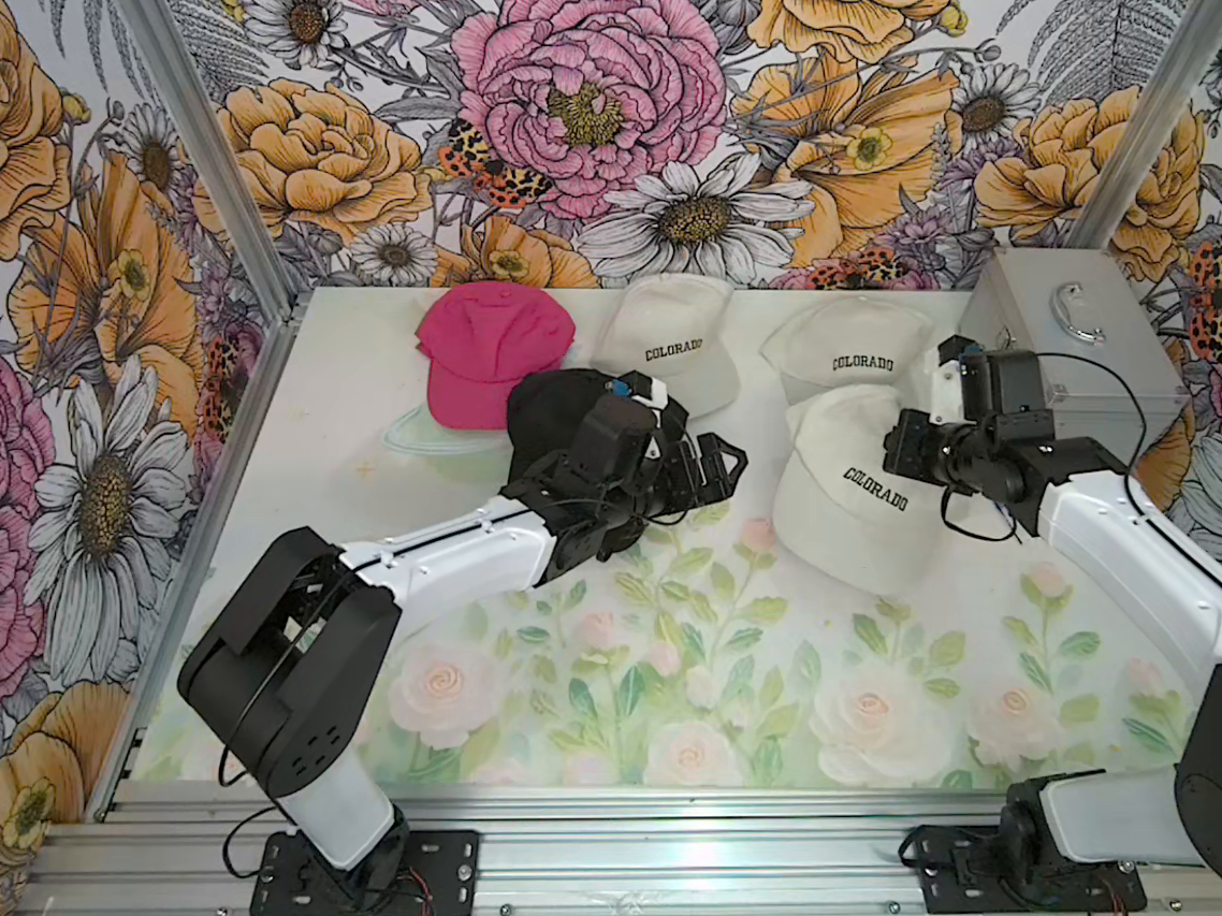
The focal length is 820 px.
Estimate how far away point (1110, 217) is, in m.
1.13
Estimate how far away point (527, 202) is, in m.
1.15
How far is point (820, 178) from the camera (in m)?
1.12
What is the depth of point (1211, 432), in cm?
95.3
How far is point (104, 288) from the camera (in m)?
0.87
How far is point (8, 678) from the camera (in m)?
0.73
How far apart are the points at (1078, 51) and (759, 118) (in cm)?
38.4
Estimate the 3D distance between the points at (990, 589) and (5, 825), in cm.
100.4
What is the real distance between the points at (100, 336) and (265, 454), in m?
0.27
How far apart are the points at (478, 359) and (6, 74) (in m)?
0.56
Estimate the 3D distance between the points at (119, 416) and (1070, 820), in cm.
98.2
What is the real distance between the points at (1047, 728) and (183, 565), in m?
1.01
